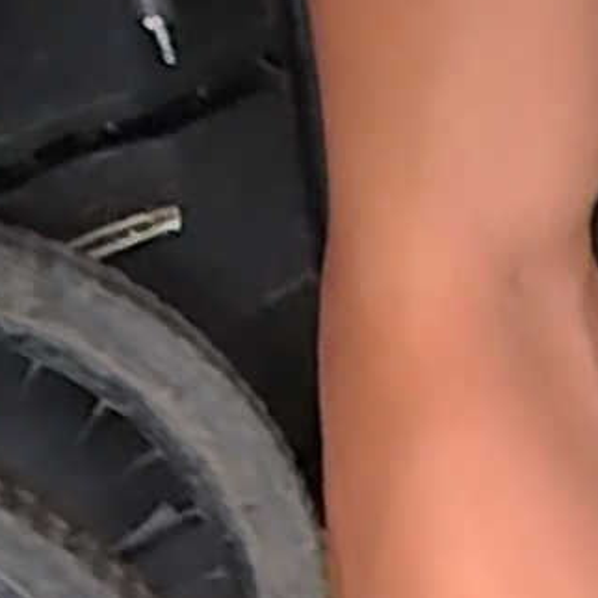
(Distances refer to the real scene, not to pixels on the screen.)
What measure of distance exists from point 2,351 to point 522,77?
2.062ft

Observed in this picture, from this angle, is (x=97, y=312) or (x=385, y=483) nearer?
(x=385, y=483)

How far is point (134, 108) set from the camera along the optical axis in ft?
3.181

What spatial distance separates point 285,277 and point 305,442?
0.404 ft

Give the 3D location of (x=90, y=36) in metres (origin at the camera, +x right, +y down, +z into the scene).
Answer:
(-0.129, -0.163, 0.897)

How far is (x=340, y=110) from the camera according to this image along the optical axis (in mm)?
346

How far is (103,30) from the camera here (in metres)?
0.905

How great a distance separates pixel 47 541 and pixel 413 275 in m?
0.529

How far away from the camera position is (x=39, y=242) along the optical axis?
890 mm

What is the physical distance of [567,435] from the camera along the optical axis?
0.344 m

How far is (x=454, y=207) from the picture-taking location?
1.082 feet

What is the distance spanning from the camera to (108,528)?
46.65 inches

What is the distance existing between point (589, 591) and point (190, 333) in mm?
614

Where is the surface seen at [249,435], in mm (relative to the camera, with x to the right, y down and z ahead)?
(-32, 90, 959)

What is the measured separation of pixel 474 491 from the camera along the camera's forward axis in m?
0.331

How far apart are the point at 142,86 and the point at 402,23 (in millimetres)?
663

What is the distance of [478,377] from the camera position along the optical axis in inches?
13.35

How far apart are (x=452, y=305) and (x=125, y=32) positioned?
0.636 metres

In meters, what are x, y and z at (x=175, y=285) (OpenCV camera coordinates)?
(-0.084, -0.010, 0.984)
